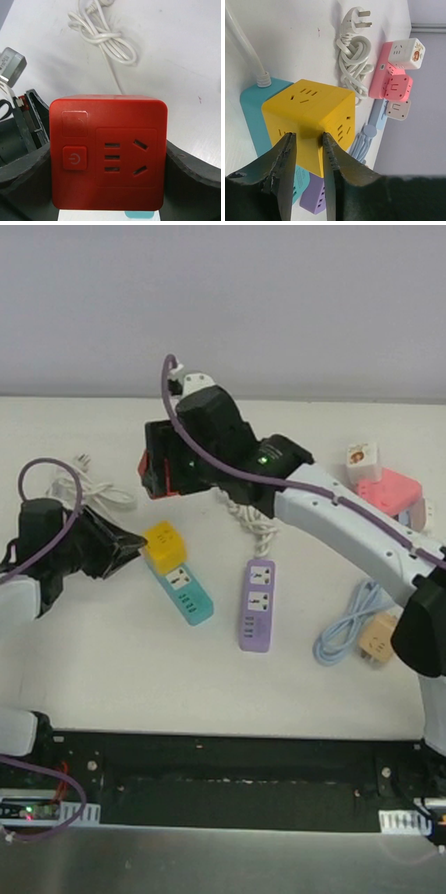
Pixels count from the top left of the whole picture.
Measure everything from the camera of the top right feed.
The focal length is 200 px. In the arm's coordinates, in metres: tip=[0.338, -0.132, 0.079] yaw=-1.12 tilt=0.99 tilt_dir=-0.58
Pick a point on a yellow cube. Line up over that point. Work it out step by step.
Yellow cube: pixel (310, 110)
Going straight down, the gripper lands at: (302, 135)
Gap right in the image ~ 0.016 m
Gap up in the image ~ 0.013 m
Image right, in the arm's axes = (cos(yaw), sin(yaw)) = (cos(-1.12), sin(-1.12)) = (0.436, -0.900)
Image up, in the arm's axes = (-sin(yaw), cos(yaw)) = (0.900, 0.436)
Move = gap right * image right + gap up * image up = 0.016 * (0.436, -0.900) + 0.013 * (0.900, 0.436) = (0.019, -0.009) m
New position = tip + move = (0.338, -0.132) + (0.019, -0.009) = (0.357, -0.141) m
Length of the move = sqrt(0.019**2 + (-0.009)**2) = 0.021 m
Lined up already (within 0.02 m)? 0.021 >= 0.02, so no
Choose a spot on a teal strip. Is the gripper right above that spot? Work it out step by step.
Teal strip: pixel (252, 115)
Going straight down, the gripper lands at: (302, 135)
Gap right in the image ~ 0.005 m (as if seen from straight overhead; perspective puts the point's pixel left of the landing spot)
Gap up in the image ~ -0.007 m (as if seen from straight overhead; perspective puts the point's pixel above the landing spot)
Image right, in the arm's axes = (cos(yaw), sin(yaw)) = (cos(-1.12), sin(-1.12)) = (0.436, -0.900)
Image up, in the arm's axes = (-sin(yaw), cos(yaw)) = (0.900, 0.436)
Move = gap right * image right + gap up * image up = 0.005 * (0.436, -0.900) + (-0.007) * (0.900, 0.436) = (-0.004, -0.008) m
New position = tip + move = (0.338, -0.132) + (-0.004, -0.008) = (0.334, -0.140) m
Length of the move = sqrt((-0.004)**2 + (-0.008)**2) = 0.009 m
Lined up (within 0.02 m)? 0.009 < 0.02, so yes
